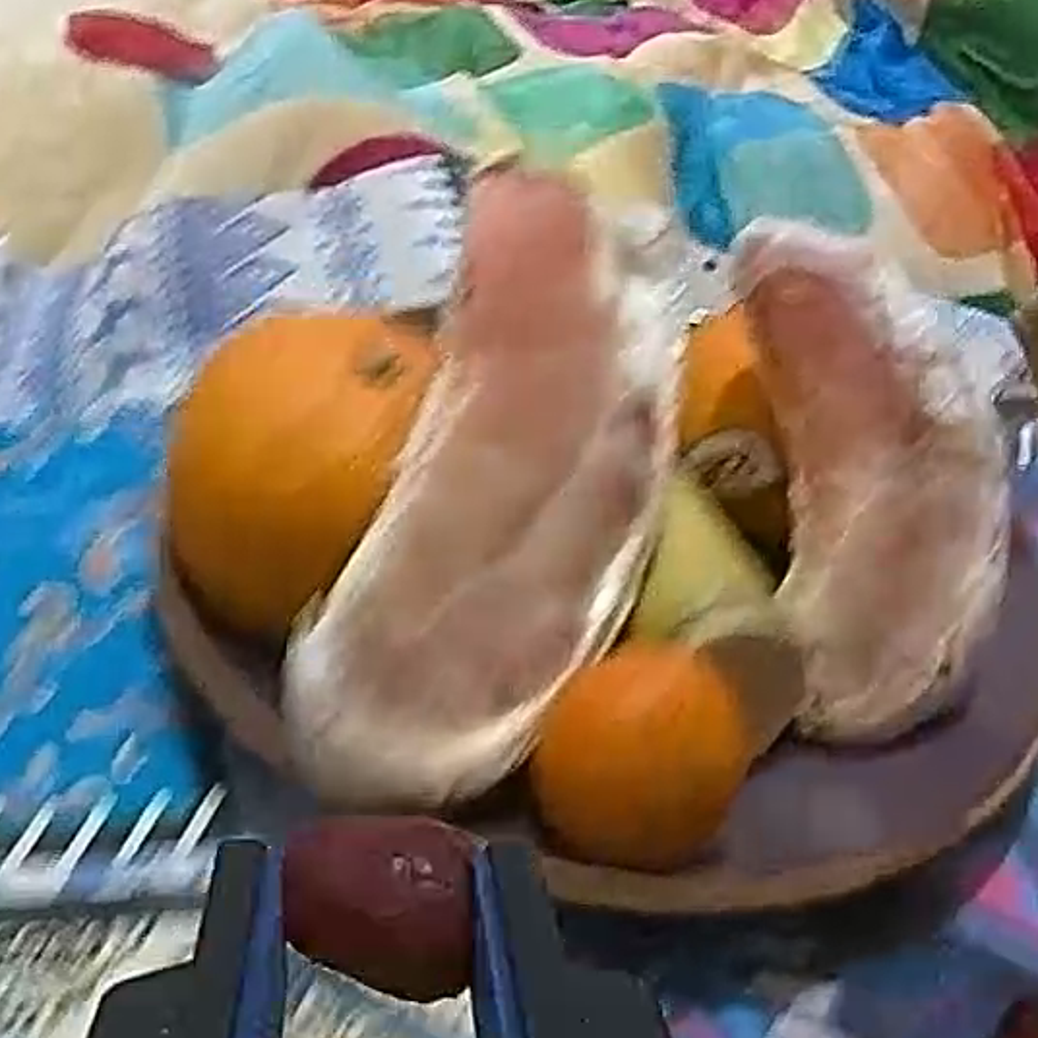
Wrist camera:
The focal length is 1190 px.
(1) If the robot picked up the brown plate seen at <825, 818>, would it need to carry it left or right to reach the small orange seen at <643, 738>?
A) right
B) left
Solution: B) left
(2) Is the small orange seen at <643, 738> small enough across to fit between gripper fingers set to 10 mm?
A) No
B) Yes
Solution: A) No
